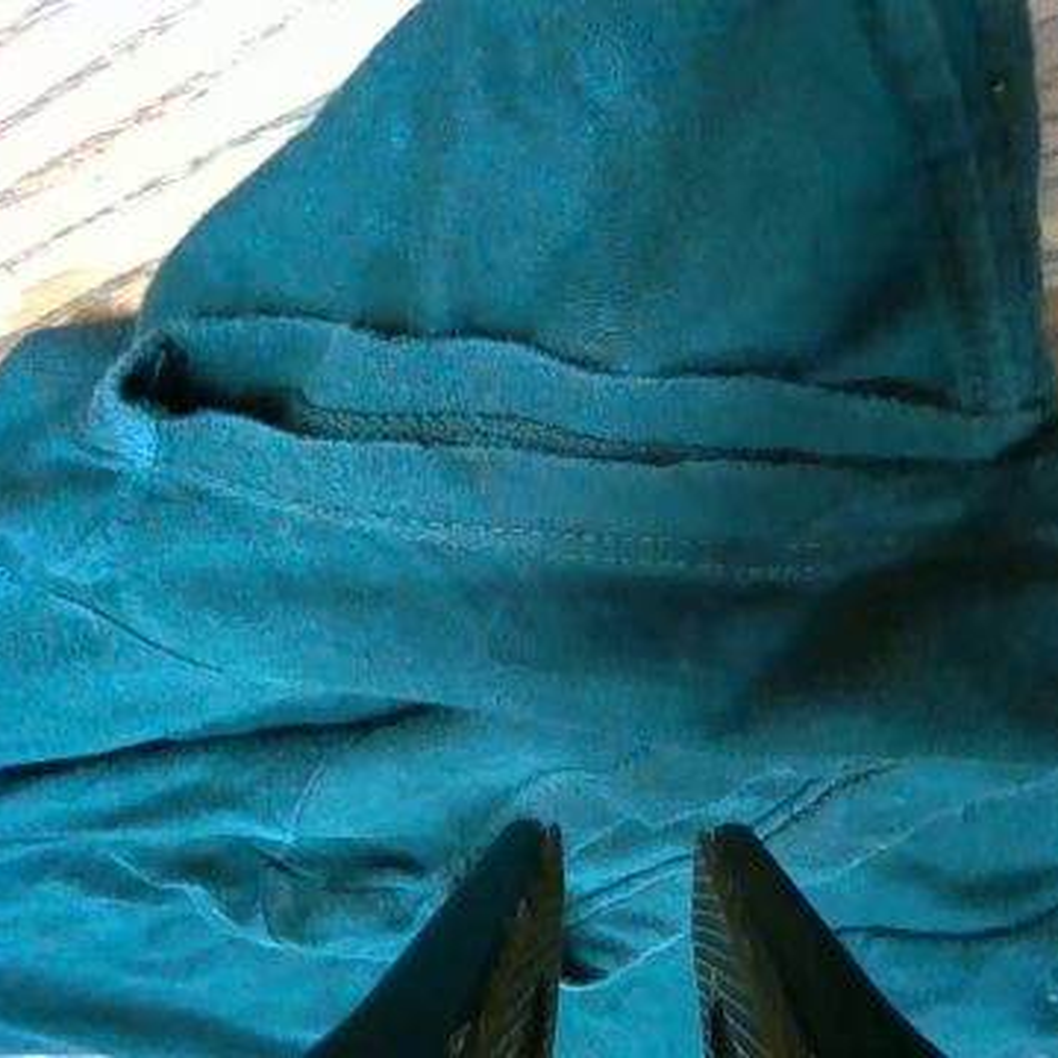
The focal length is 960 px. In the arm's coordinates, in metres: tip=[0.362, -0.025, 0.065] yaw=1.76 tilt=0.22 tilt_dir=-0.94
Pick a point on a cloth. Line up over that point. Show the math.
Cloth: pixel (562, 504)
Spot straight below the gripper: (713, 523)
Error right in the picture ~ -0.019 m
Error up in the picture ~ 0.012 m
Picture right, in the arm's axes = (cos(yaw), sin(yaw)) = (cos(1.76), sin(1.76)) = (-0.188, 0.982)
Picture up, in the arm's axes = (-sin(yaw), cos(yaw)) = (-0.982, -0.188)
Move = error right * picture right + error up * picture up = -0.019 * (-0.188, 0.982) + 0.012 * (-0.982, -0.188) = (-0.008, -0.021) m
Target = tip + move = (0.362, -0.025) + (-0.008, -0.021) = (0.354, -0.046) m
Length of the move = sqrt((-0.008)**2 + (-0.021)**2) = 0.022 m
Lined up to begin with (within 0.02 m)? 0.022 >= 0.02, so no
